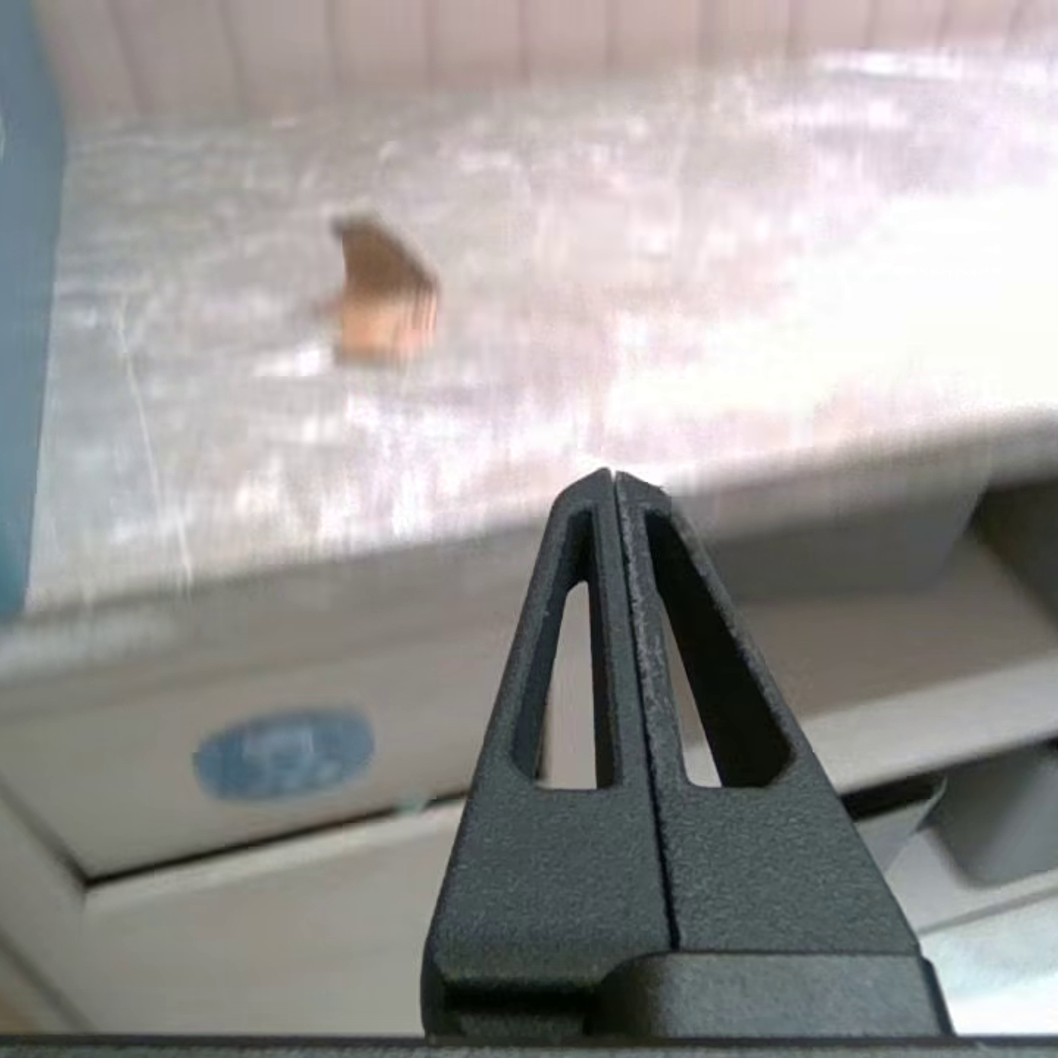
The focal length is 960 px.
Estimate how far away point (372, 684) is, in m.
0.519
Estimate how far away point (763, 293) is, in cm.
53.2
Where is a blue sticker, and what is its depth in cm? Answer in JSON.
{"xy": [291, 754], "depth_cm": 55.1}
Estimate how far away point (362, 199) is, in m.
0.615
